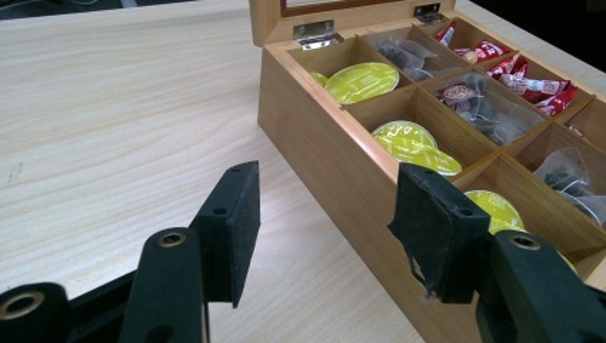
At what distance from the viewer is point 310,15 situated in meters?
0.23

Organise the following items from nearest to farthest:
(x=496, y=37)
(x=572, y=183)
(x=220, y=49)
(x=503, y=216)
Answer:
(x=503, y=216) → (x=572, y=183) → (x=496, y=37) → (x=220, y=49)

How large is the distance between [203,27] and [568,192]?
1.247ft

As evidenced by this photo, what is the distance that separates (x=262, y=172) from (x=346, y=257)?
0.09 m

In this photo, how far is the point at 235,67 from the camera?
0.32m

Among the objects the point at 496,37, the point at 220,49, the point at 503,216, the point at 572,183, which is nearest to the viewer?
the point at 503,216

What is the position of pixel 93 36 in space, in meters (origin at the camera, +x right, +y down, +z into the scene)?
(-0.219, -0.141, 0.321)

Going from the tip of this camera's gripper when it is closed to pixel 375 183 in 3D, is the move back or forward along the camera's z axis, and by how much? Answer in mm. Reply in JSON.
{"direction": "forward", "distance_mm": 54}

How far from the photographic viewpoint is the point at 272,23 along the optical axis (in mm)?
217

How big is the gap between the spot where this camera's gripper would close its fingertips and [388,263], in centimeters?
9.3

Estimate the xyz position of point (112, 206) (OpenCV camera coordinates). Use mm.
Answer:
(-126, 23, 204)

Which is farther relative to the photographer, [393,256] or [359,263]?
[359,263]

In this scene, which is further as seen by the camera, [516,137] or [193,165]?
[193,165]

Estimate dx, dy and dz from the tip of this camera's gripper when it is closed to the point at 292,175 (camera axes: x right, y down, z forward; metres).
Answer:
(-0.018, -0.005, 0.130)

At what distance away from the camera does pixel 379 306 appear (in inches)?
7.42

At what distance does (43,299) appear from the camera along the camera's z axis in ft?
0.17

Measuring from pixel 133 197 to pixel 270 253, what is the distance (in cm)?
10.1

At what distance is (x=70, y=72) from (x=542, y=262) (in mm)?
358

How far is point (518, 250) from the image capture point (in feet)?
0.21

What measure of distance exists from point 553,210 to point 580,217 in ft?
0.04

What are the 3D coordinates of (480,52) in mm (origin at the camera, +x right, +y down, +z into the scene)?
(154, -104, 268)

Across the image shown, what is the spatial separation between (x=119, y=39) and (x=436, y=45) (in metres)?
0.32

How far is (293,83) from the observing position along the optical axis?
0.667 ft

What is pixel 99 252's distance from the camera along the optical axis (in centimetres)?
18.4

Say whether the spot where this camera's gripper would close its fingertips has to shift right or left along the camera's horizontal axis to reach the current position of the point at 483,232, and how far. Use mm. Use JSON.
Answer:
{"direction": "right", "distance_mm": 34}

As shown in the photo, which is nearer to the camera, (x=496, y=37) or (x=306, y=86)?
(x=306, y=86)

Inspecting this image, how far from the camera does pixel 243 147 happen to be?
0.832 feet
